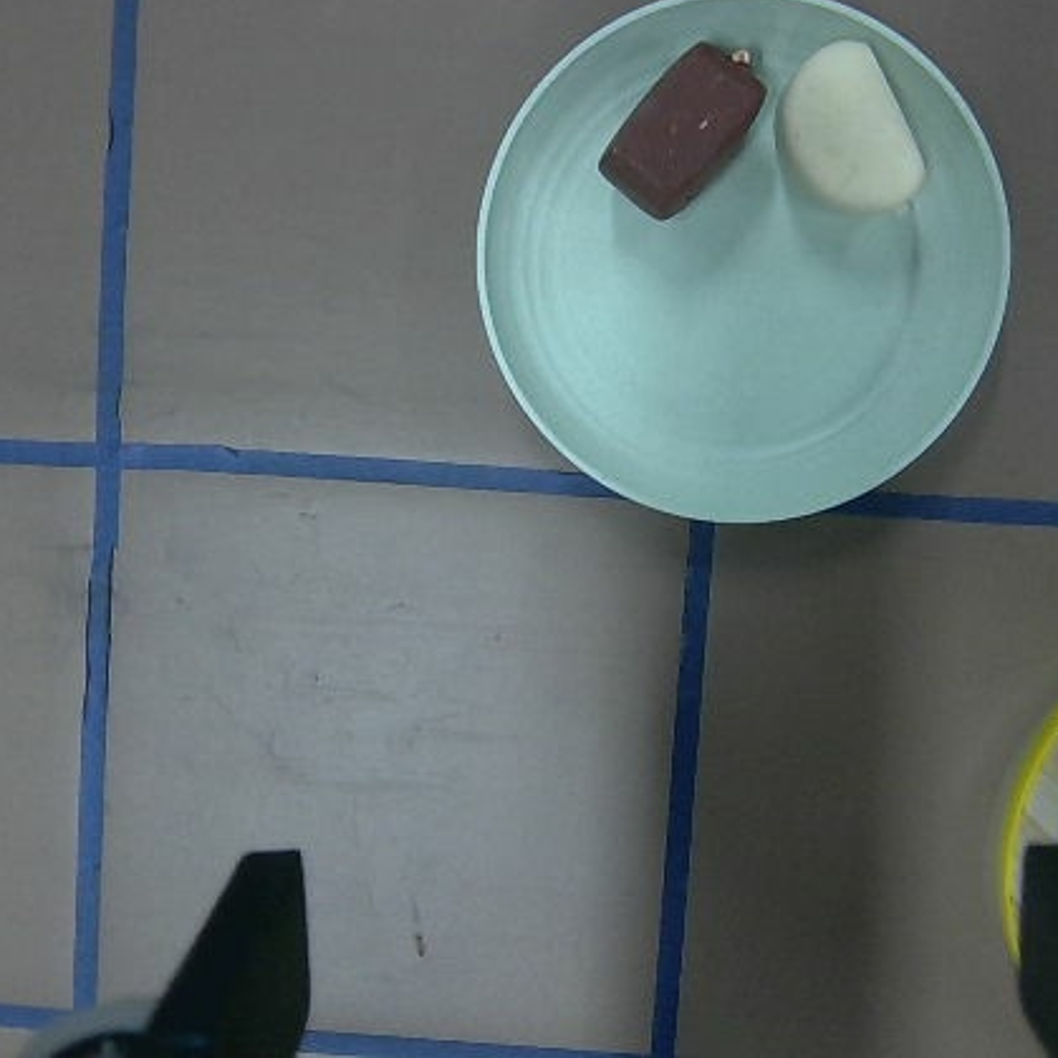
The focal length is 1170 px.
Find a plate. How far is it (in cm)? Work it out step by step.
Location: (746, 357)
Edge pixels: (478, 255), (1008, 255)
Span in pixels = 1008 - 478 = 530 px
Physical span: about 20.0 cm
Depth = focal length * physical span / span in pixels = 1170 * 20.0 / 530 = 44.2 cm
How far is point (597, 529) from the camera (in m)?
0.472
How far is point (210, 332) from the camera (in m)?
0.472
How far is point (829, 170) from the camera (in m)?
0.426
